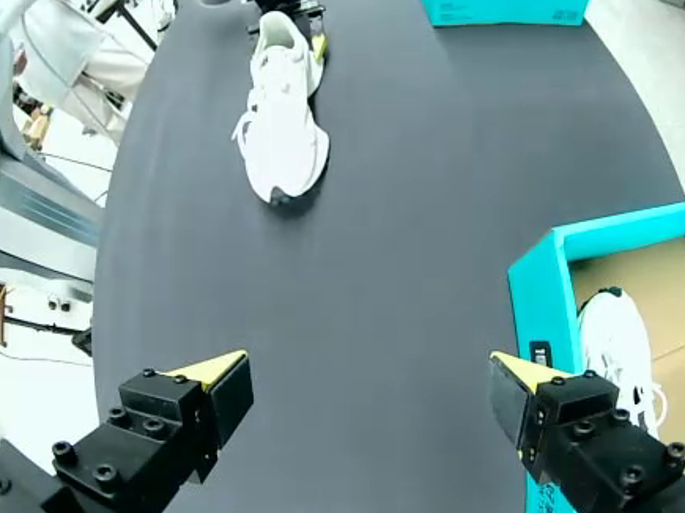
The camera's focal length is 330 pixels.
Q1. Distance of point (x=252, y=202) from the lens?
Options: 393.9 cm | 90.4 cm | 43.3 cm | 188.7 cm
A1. 43.3 cm

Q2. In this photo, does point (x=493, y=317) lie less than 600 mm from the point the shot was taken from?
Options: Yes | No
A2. Yes

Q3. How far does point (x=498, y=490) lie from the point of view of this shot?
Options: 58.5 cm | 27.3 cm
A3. 27.3 cm

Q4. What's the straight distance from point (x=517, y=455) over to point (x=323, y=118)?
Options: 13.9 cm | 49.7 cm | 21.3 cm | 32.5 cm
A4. 49.7 cm

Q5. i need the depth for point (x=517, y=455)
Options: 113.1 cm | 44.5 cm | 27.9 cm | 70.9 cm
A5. 27.9 cm

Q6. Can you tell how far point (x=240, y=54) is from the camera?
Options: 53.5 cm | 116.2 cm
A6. 53.5 cm

